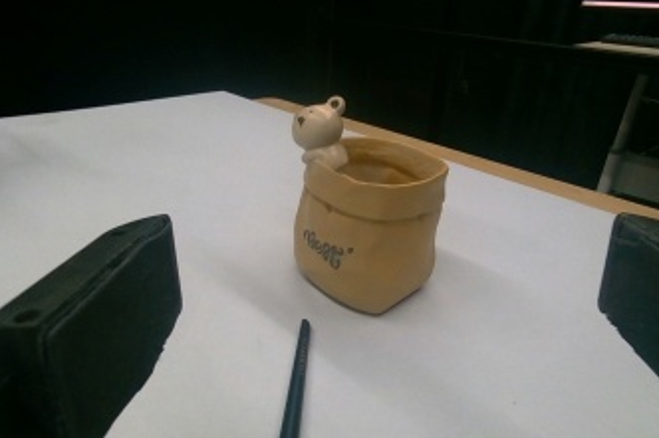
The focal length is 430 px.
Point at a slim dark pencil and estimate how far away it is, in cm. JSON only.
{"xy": [294, 399], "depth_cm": 18.1}
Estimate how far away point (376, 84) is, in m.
1.69
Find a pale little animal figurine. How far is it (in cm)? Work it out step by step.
Location: (318, 121)
Endpoints: (292, 134), (342, 132)
Span in pixels = √((342 - 292)² + (134 - 132)²) = 50 px
Physical span ≈ 2.6 cm
Distance = focal length × physical span / span in pixels = 430 × 2.6 / 50 = 22.4 cm
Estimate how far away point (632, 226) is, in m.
0.08
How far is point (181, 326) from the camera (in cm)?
22.1
